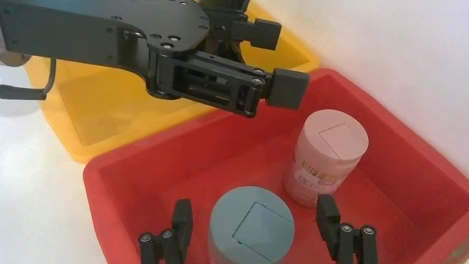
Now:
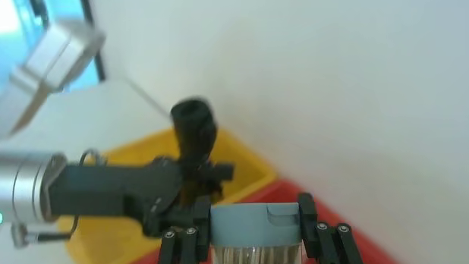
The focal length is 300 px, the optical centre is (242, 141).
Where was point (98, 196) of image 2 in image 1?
[75, 21]
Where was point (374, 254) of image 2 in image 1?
[445, 169]
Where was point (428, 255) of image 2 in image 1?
out of view
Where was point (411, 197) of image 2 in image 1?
out of view
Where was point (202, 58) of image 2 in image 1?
out of view
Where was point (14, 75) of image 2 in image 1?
out of view
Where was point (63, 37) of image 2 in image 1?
out of view
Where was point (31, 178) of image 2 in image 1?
out of view
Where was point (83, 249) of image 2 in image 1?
[66, 119]
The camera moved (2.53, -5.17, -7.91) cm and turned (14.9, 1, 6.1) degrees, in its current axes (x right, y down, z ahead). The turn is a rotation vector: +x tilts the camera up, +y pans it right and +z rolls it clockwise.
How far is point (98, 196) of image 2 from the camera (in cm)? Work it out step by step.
Match in image 1: (75, 21)
Lens distortion: small
Without the rotation = (75, 21) rotated by (-14.9, -1, -6.1) degrees = (71, 121)
Shift in y = 121 - 196 = -75 px
Pixels from centre = 121 - 141 = -20 px
Depth = (focal length * move down - pixels from centre * move ahead) / shift = (300 * (-5.17) - (-20) * (-7.91)) / (-75) = (-1551 - 158.2) / (-75) = -1709.2 / (-75) = 22.8 cm
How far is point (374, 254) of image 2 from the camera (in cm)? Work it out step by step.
Match in image 1: (445, 169)
Lens distortion: small
Without the rotation = (445, 169) rotated by (-14.9, -1, -6.1) degrees = (454, 227)
Shift in x = 454 - 374 = 80 px
Pixels from centre = 454 - 242 = 212 px
Depth = (focal length * move right - pixels from centre * move ahead) / shift = (300 * 2.53 - 212 * (-7.91)) / 80 = (759 - (-1676.92)) / 80 = 2435.92 / 80 = 30.4 cm
